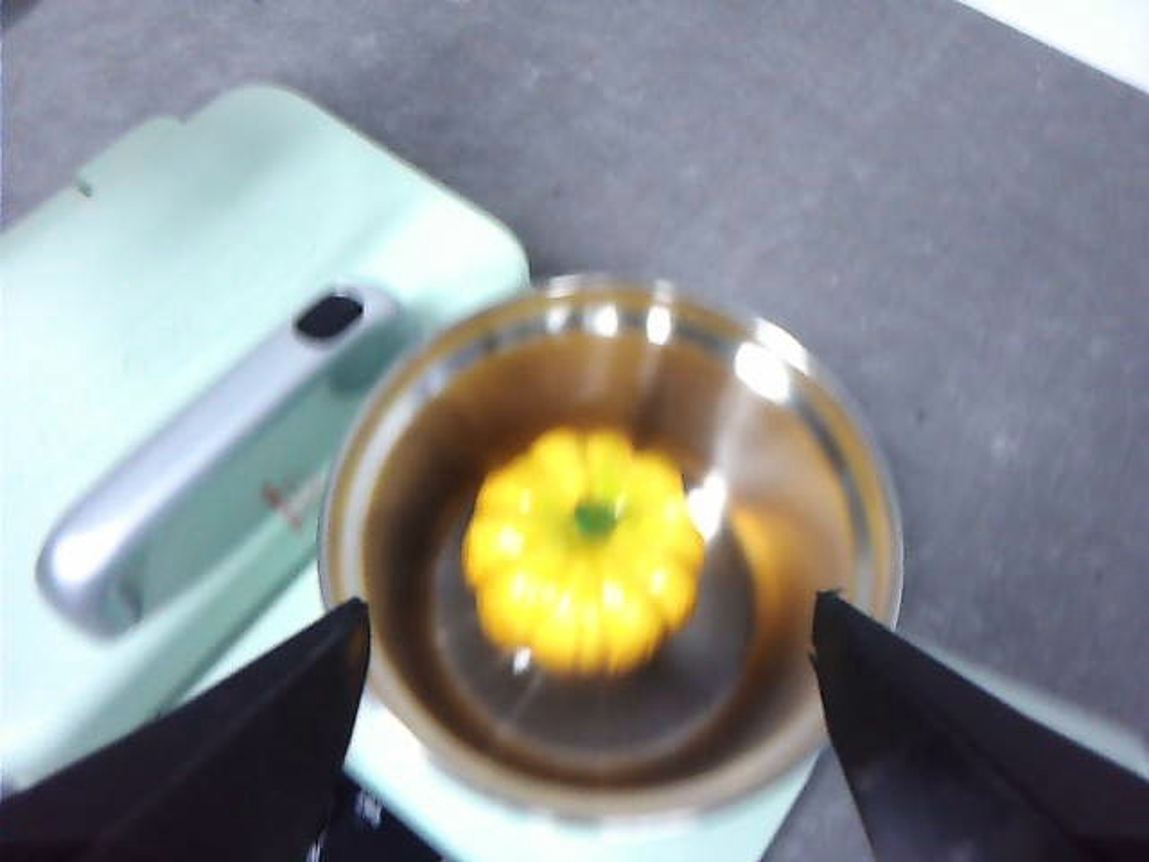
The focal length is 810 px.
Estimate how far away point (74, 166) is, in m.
0.436
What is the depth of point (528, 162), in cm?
45.3
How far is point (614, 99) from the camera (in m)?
0.476
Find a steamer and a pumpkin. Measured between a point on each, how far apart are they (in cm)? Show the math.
Steamer: pixel (611, 611), depth ≈ 24.6 cm
Pumpkin: pixel (586, 548), depth ≈ 25.1 cm
Offset in the image plane ≈ 2.0 cm
Depth offset = 25.1 - 24.6 = 0.5 cm
Straight-line distance = sqrt(offset in the image plane^2 + depth offset^2) = sqrt(2.0^2 + 0.5^2) = 2.1 cm
